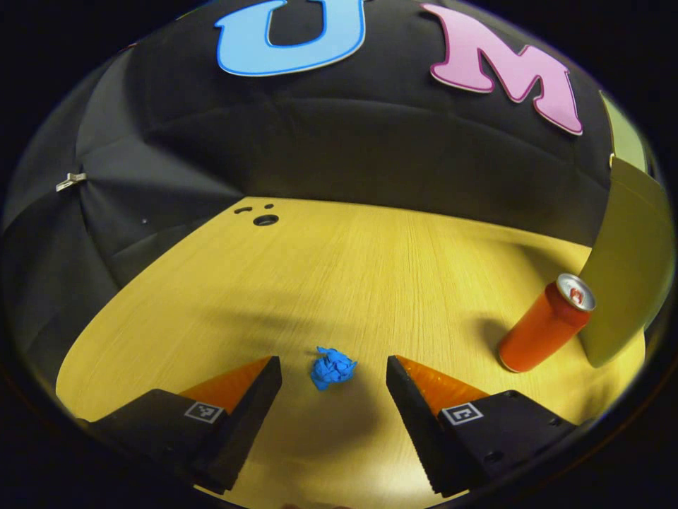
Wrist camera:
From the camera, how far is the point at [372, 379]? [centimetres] Approximately 17.1 cm.
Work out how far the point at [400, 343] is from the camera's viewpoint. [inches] Approximately 8.1 in.
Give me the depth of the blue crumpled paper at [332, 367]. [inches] Approximately 6.8 in.
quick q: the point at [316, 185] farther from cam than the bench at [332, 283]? Yes.
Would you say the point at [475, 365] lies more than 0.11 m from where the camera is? Yes.
